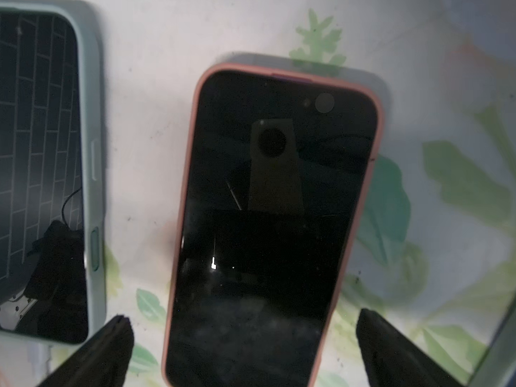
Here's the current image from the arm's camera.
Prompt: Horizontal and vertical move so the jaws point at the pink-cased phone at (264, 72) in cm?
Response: right by 0.9 cm and up by 8.3 cm

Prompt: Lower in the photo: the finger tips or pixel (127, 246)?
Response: the finger tips

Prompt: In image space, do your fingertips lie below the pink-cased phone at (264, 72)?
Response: yes

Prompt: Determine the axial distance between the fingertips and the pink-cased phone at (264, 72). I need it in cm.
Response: roughly 3.9 cm

